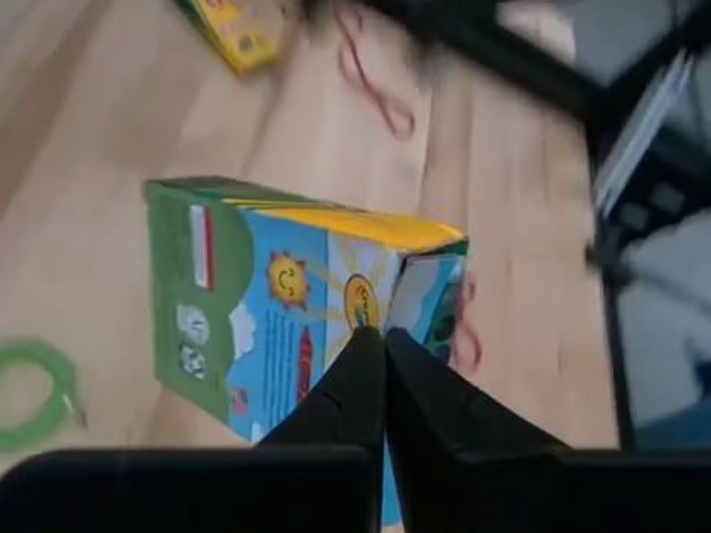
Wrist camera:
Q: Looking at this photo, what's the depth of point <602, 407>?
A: 39.3 centimeters
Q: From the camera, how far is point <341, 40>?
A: 43.7 centimeters
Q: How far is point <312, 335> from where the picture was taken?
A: 13.1 centimeters
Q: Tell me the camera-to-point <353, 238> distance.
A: 11.9 centimeters
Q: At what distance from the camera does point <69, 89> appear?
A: 30.4 centimeters
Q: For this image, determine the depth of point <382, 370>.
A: 8.3 centimeters
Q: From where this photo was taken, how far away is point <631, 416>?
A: 40.4 centimeters
